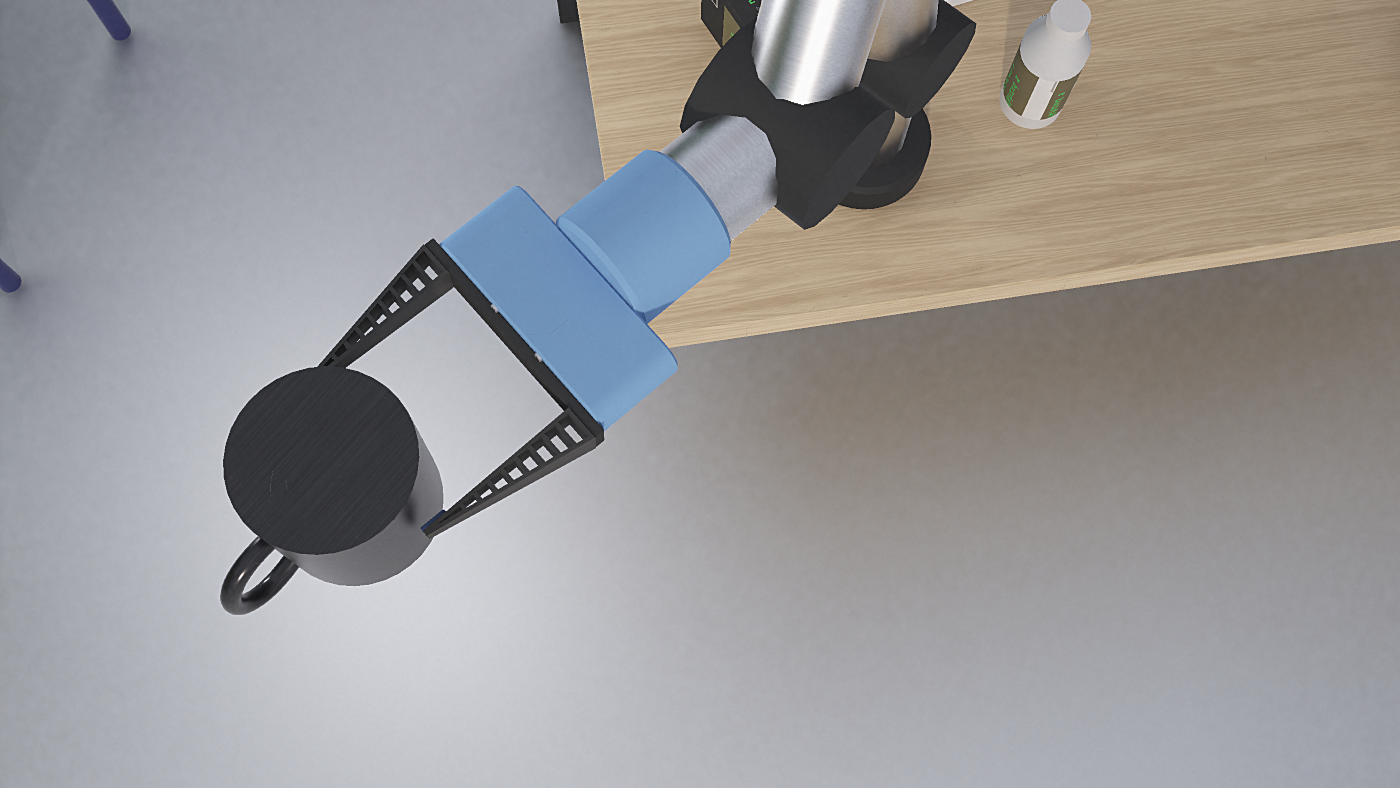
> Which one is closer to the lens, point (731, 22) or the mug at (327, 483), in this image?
Closer: the mug at (327, 483)
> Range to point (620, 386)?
28.6 inches.
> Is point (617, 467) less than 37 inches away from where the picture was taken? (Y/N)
N
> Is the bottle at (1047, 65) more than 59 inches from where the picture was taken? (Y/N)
N
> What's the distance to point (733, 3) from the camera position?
Point (733, 3) sits about 44.5 inches away.
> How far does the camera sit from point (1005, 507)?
I'd estimate 71.6 inches.
